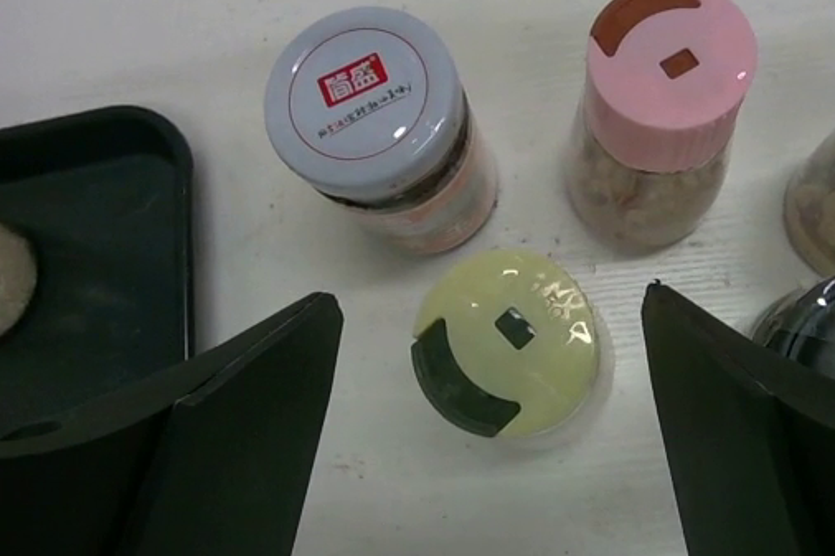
### Distance from the end of the fingers to the black tray at (96,185), please. Answer in a sentence.
The gap between the jaw tips and the black tray at (96,185) is about 25.2 cm.

### Lateral shift needed to align the end effector with the white-lidded jar at (370,119)? Answer in a sentence.
For the fingers to line up with the white-lidded jar at (370,119), the hand should shift 3.7 cm to the left.

### Say whether the pink-lidded jar at (670,58) is less than 20 cm from the pincer tips. Write 1 for yes and 0 for no.
1

### What's the depth of the white-lidded jar at (370,119) in this frame? Answer in a sentence.
The picture puts the white-lidded jar at (370,119) at a depth of 19.5 cm.

